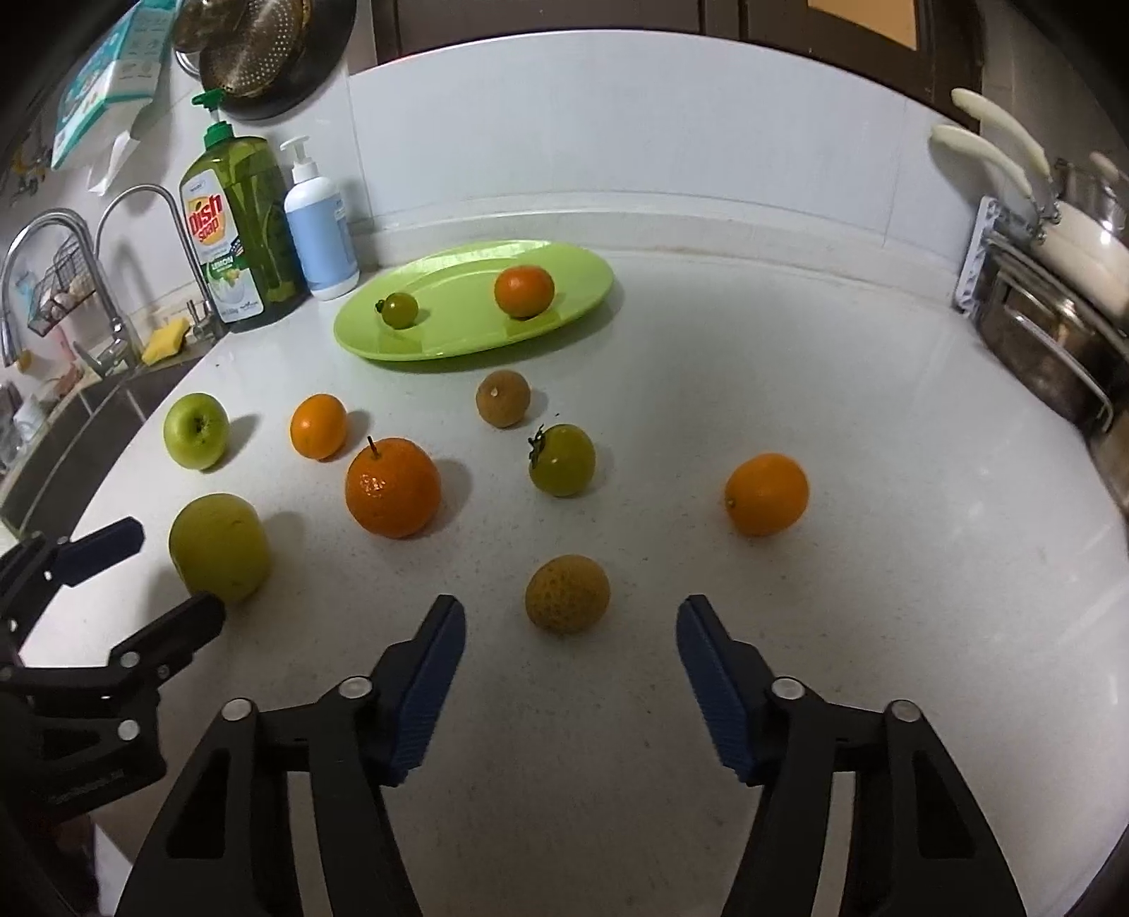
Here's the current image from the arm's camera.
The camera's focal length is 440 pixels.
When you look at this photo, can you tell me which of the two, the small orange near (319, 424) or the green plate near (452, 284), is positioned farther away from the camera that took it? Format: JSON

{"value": "green plate"}

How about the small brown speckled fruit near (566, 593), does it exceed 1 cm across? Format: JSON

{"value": true}

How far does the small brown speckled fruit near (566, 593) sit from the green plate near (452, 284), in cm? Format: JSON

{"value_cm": 31.9}

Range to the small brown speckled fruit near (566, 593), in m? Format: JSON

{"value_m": 0.133}

